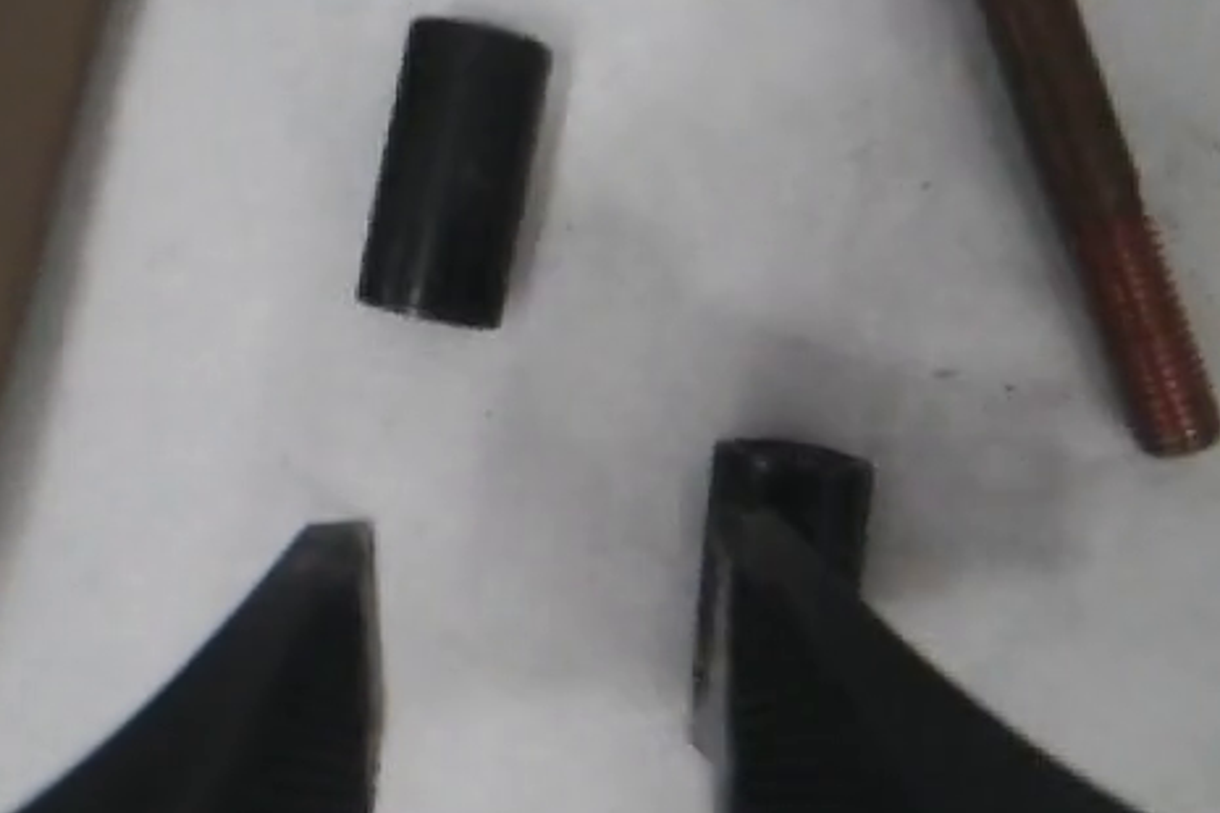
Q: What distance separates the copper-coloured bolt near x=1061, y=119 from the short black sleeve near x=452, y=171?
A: Approximately 7 centimeters.
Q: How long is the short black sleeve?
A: Approximately 3 centimeters.
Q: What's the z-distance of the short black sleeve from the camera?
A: Approximately 14 centimeters.
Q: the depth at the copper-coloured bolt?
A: Approximately 14 centimeters.
